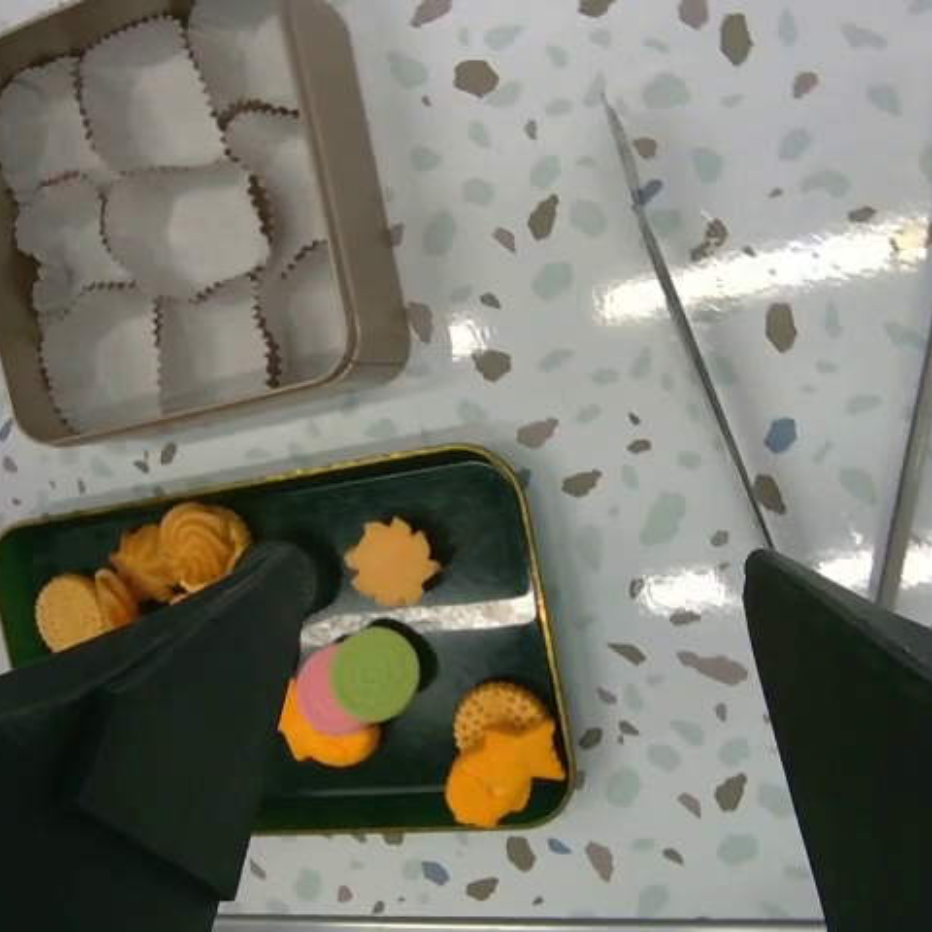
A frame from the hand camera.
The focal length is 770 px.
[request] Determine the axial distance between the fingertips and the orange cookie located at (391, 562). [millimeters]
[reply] 118 millimeters along the approach axis.
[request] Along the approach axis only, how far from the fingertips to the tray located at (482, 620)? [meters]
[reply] 0.101 meters ahead.
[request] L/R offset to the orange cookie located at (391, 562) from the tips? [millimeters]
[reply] From here, 64 millimeters to the left.
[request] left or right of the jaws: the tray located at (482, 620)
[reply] I'm going with left.
